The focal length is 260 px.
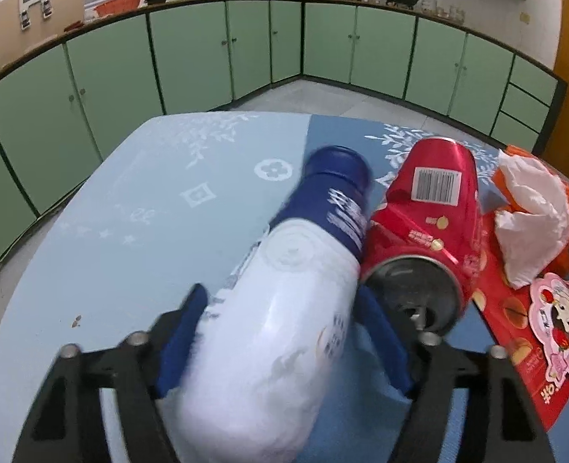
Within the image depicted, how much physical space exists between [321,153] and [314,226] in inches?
2.72

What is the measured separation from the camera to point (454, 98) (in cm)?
137.6

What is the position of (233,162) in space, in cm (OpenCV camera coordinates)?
(-4.6, -6.2, 22.7)

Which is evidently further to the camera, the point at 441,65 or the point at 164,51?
the point at 441,65

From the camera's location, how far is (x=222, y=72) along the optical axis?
1.340 metres

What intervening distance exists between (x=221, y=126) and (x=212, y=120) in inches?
0.92

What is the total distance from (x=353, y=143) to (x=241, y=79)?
1599 mm

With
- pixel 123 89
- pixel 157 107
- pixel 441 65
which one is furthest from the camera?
pixel 441 65

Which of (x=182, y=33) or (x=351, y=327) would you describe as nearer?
(x=351, y=327)

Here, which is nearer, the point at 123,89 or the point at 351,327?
the point at 351,327

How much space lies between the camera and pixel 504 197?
0.199 meters

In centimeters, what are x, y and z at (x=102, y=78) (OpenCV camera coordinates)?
(-83.8, -69.2, 81.1)

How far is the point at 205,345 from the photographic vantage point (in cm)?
8.2

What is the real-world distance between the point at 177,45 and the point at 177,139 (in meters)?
1.229

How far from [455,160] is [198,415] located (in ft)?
0.643

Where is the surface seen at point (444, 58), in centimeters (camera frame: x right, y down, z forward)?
(110.8, -118.0, 122.5)

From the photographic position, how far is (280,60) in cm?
172.5

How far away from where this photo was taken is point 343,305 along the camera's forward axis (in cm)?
9.8

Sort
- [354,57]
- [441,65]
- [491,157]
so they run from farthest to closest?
[354,57]
[441,65]
[491,157]

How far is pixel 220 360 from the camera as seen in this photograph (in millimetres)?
76

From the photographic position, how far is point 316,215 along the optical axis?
4.54 inches

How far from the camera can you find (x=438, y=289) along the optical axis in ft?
0.327

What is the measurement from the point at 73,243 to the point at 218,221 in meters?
0.133
